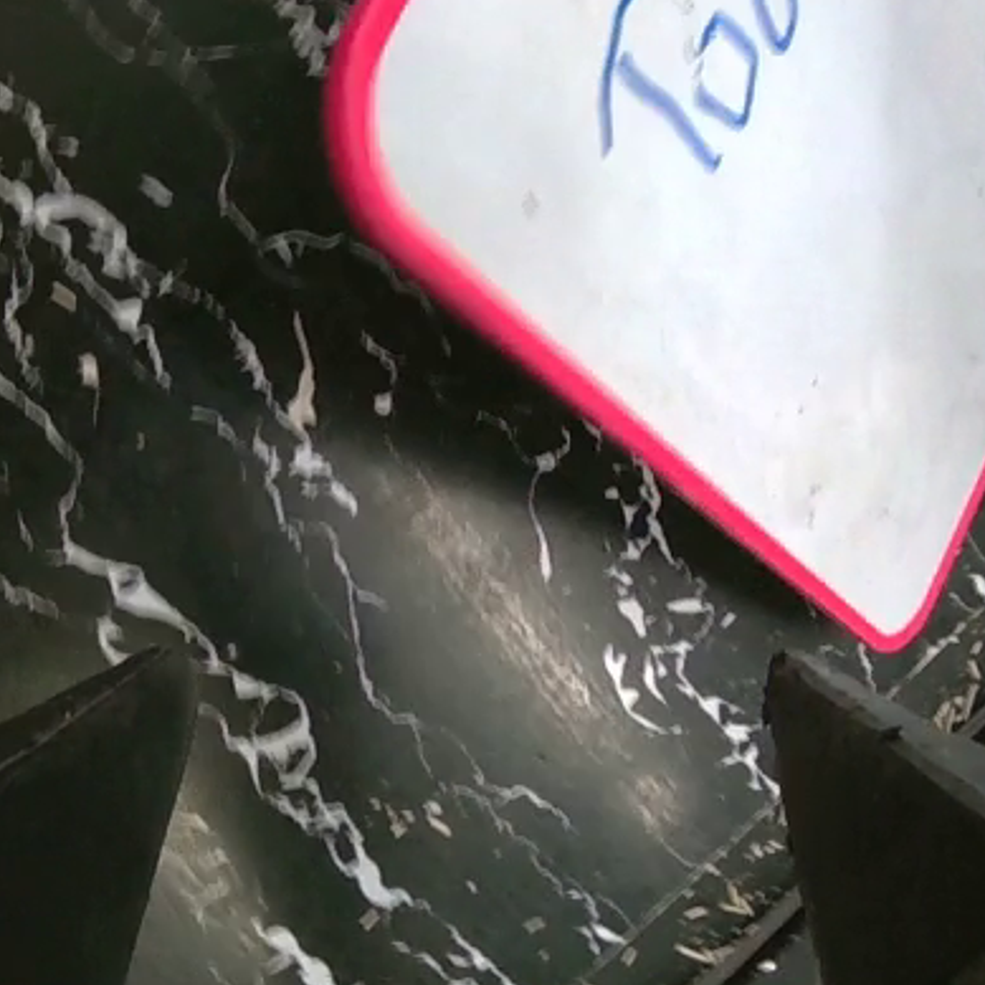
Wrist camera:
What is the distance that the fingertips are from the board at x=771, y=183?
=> 15 cm
